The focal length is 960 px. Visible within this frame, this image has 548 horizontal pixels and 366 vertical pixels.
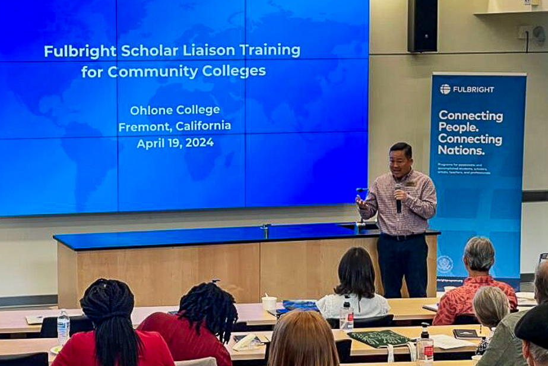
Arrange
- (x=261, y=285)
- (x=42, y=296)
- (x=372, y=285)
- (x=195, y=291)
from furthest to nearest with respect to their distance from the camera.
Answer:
(x=42, y=296) → (x=261, y=285) → (x=372, y=285) → (x=195, y=291)

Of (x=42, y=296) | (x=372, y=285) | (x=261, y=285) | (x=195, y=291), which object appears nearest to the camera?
(x=195, y=291)

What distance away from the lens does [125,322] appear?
387cm

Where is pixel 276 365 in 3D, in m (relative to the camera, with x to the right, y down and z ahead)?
(0.01, 0.64, 3.35)

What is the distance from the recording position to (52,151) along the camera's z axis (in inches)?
366

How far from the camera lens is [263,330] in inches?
243

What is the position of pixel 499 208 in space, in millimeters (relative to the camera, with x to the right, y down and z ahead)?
(2435, 273, 10370)

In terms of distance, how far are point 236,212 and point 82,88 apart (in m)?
2.02

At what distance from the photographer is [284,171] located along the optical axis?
9914mm

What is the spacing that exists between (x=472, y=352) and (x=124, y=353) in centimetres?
224

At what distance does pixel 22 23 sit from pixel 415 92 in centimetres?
418

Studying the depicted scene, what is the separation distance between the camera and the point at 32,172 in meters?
9.24

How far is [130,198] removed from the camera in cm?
955

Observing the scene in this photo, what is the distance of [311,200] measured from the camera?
32.8 ft

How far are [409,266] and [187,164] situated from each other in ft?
8.95

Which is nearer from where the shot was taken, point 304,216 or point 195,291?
point 195,291

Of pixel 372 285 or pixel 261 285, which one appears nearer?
pixel 372 285

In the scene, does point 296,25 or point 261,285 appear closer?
point 261,285

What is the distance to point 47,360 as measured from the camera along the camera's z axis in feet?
15.7

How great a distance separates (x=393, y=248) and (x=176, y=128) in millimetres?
2761

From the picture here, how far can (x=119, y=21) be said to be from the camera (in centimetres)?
936

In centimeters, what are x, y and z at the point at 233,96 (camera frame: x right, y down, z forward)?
(-42, -88, 972)

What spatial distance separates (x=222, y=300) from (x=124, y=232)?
13.2 feet
